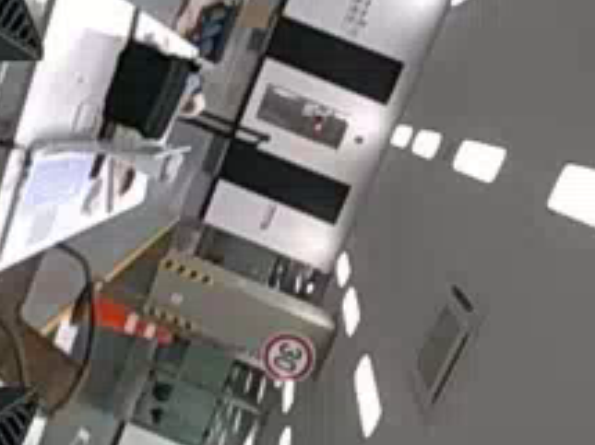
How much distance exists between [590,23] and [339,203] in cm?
590.6

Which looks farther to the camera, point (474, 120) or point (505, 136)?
point (474, 120)

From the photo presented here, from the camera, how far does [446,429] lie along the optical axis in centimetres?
370.1

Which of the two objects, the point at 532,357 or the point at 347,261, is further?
the point at 347,261

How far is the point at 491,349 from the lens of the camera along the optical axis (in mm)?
3558

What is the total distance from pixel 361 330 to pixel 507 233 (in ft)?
9.594

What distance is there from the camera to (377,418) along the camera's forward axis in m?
4.966

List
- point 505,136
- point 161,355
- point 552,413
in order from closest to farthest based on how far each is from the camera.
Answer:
point 552,413, point 505,136, point 161,355

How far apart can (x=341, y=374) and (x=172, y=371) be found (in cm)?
523.5

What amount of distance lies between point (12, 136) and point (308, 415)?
6.912 m

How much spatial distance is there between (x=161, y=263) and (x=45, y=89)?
666.1 cm

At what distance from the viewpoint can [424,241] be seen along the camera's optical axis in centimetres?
564.0

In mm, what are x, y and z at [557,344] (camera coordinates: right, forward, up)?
(1237, 2940, -584)

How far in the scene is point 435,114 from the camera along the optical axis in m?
7.194

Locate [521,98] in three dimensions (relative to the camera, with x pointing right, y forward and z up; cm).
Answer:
(170.3, 469.3, 95.4)

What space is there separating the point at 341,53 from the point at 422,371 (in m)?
6.136

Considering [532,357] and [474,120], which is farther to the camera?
[474,120]

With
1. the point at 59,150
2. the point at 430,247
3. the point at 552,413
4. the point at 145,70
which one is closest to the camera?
the point at 59,150

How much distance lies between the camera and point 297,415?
8002mm

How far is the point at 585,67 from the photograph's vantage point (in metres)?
3.833

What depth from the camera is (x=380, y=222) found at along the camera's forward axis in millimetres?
7773

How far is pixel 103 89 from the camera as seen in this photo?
134.9 centimetres

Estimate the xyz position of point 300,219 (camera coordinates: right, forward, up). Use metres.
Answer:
(0.024, 9.743, 0.043)
